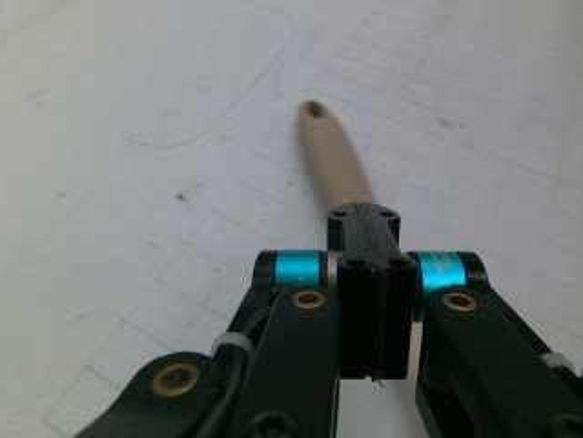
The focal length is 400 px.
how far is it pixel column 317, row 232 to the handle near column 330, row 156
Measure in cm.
about 4 cm
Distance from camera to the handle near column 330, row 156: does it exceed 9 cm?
yes
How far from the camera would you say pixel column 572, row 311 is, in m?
about 0.15 m
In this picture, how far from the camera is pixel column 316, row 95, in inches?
about 9 in
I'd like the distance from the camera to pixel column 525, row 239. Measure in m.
about 0.17 m
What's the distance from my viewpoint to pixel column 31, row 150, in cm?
about 21 cm
